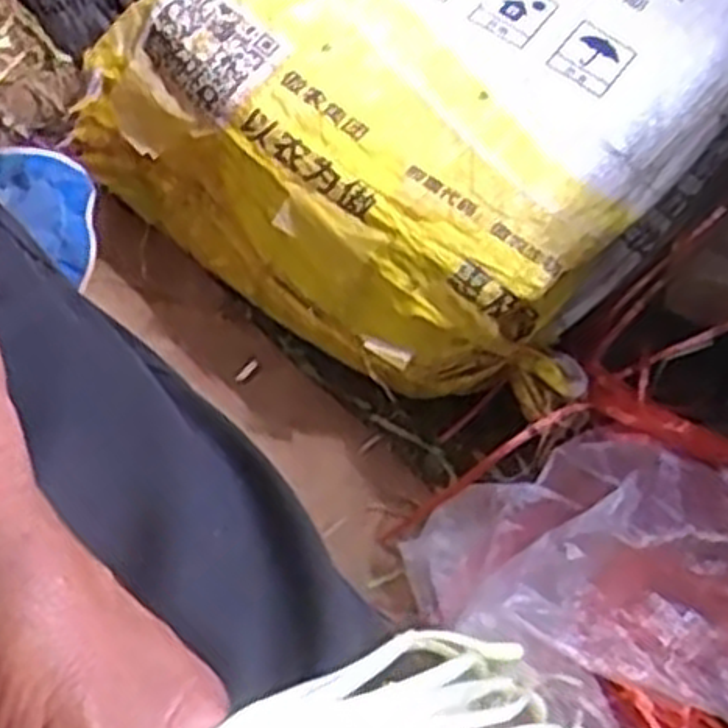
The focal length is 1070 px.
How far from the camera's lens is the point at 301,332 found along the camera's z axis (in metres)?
0.805

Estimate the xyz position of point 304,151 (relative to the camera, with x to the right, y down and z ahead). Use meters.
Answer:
(-0.040, -0.142, 0.708)

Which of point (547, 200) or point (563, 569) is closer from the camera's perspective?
point (563, 569)

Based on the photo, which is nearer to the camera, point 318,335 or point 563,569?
point 563,569

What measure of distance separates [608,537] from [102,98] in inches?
17.67

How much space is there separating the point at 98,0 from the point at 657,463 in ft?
1.963

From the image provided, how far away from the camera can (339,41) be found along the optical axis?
74.6 centimetres

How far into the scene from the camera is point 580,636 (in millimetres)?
670

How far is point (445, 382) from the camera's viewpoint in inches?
30.75

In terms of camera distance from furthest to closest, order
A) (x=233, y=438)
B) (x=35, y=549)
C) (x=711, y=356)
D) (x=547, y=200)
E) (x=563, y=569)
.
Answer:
(x=711, y=356)
(x=547, y=200)
(x=563, y=569)
(x=233, y=438)
(x=35, y=549)

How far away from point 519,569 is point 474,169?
26.5cm

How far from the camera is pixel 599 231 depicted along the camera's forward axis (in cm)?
73.7

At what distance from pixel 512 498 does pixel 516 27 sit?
0.341m

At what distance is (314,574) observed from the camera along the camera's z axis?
363 mm

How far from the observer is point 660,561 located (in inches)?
26.82

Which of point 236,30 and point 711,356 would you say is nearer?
point 236,30

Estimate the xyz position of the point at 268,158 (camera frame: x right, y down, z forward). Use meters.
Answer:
(-0.064, -0.139, 0.710)

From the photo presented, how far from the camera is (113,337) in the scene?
403mm

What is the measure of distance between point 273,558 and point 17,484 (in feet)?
0.372

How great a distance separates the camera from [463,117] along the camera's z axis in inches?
29.62

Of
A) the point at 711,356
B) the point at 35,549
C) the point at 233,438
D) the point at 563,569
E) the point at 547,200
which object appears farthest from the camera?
the point at 711,356

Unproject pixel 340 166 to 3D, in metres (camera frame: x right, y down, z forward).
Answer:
(-0.016, -0.132, 0.707)

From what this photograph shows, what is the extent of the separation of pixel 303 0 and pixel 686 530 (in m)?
0.440
